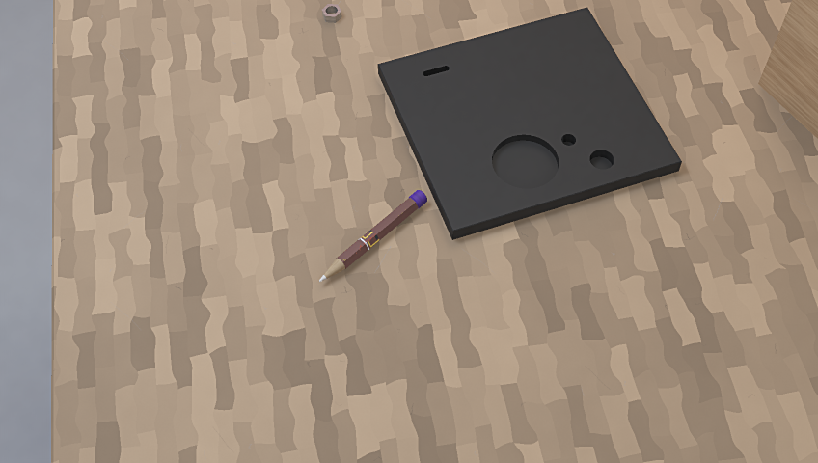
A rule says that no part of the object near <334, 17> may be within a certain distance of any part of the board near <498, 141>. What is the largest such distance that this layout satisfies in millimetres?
60mm
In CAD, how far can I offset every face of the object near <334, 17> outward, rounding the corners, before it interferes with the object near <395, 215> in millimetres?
169mm
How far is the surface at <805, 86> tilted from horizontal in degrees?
90°
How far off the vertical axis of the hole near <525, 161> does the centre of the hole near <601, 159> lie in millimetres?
52mm
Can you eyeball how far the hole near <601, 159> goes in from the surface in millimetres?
8mm
